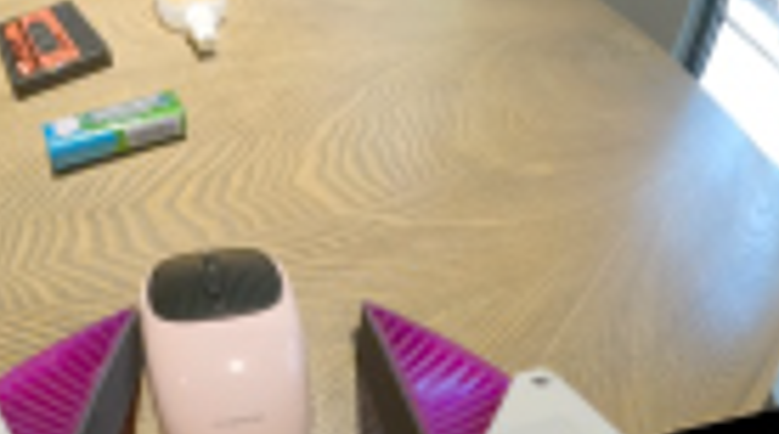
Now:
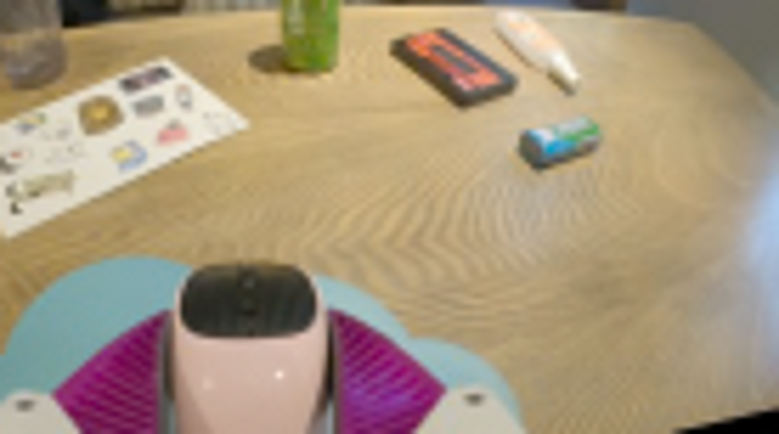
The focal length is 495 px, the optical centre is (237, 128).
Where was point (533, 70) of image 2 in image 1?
[169, 33]
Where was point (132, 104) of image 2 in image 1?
out of view
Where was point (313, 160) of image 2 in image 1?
out of view
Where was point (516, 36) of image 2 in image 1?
out of view
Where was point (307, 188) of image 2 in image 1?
out of view
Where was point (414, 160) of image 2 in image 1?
out of view
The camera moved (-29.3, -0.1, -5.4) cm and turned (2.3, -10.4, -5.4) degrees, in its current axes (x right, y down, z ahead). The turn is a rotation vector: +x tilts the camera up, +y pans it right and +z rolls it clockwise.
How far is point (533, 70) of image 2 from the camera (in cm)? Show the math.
Same point in image 1: (169, 33)
Lens distortion: too large to triangulate
Depth by eye ≈ 46.1 cm
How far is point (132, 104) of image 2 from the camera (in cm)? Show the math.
Same point in image 1: out of view, so can't triangulate
Depth by eye ≈ 45.0 cm
